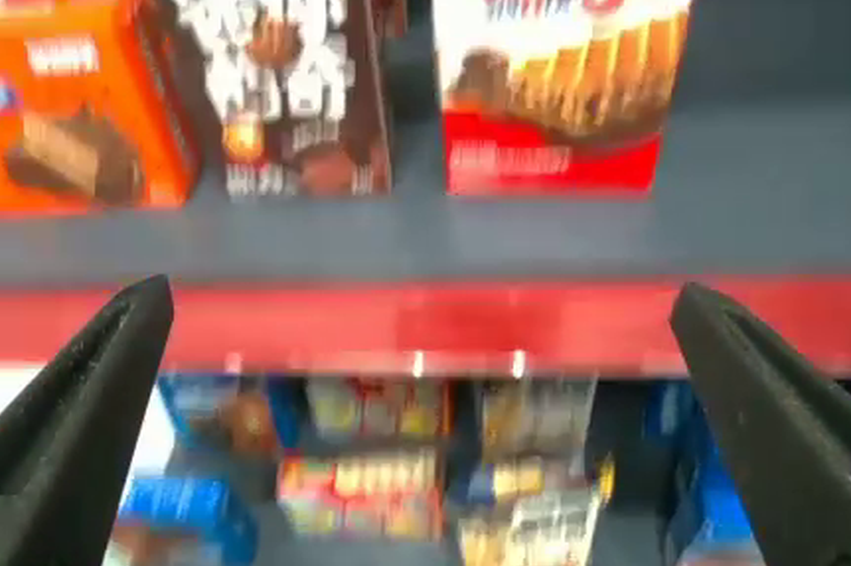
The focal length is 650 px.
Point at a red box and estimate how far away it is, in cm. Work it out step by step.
Position in the image: (557, 42)
Endpoints: (439, 84), (672, 84)
Apparent size = 672 - 439 = 233 px
True size: about 9.5 cm
Distance = focal length * true size / apparent size = 650 * 9.5 / 233 = 26.5 cm
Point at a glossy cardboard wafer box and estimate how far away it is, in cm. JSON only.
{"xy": [4, 115], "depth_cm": 31.7}
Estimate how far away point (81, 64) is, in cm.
29.0
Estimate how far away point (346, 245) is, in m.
0.307
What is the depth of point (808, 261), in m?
0.269
